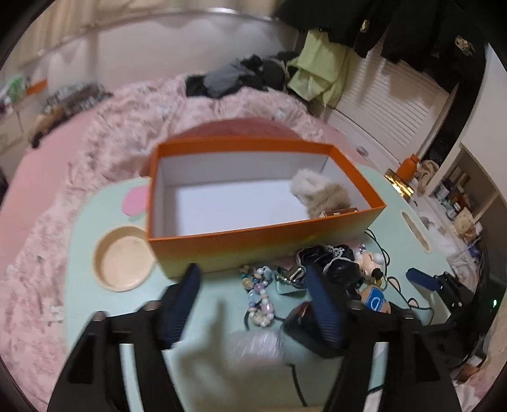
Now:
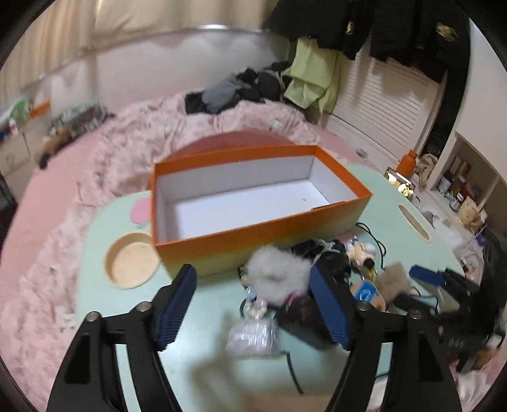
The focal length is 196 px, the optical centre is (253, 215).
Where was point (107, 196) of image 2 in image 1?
[98, 180]
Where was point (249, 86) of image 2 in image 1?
[253, 73]
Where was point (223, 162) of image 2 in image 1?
[229, 153]
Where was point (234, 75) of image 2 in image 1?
[238, 61]
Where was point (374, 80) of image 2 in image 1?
[383, 81]
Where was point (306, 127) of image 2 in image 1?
[310, 120]
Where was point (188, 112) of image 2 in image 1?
[188, 95]
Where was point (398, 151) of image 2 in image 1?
[400, 154]
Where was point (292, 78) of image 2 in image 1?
[298, 69]
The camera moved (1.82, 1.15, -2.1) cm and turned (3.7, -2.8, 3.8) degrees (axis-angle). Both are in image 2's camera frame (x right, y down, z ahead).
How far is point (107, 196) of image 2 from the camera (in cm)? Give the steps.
Match in image 1: (98, 180)
Lens distortion: too large to triangulate
Depth ~ 40.6 cm
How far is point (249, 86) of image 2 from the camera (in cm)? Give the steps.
Match in image 1: (253, 73)
Lens distortion: too large to triangulate
Depth ~ 95.4 cm
